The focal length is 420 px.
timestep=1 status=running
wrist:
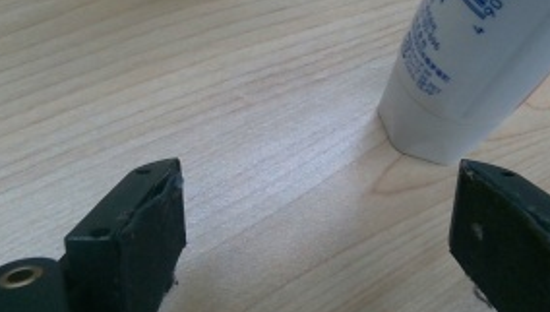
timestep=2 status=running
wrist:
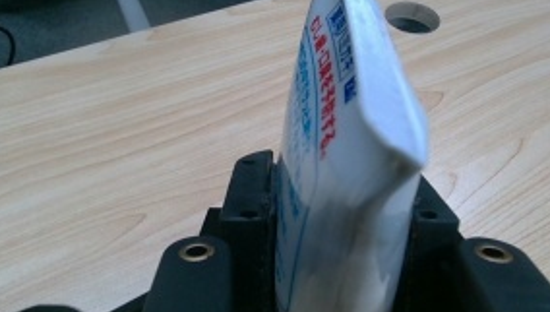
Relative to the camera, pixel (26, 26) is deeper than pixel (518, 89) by 107 cm.
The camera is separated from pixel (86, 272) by 22 cm.
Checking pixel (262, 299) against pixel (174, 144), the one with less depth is pixel (262, 299).
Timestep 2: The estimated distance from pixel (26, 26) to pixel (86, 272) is 146 cm.
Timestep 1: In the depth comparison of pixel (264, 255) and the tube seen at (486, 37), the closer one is the tube seen at (486, 37).
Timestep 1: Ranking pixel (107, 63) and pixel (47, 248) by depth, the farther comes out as pixel (107, 63).
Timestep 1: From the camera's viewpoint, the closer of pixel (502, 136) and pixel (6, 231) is pixel (6, 231).
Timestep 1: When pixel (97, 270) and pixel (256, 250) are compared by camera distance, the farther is pixel (256, 250).
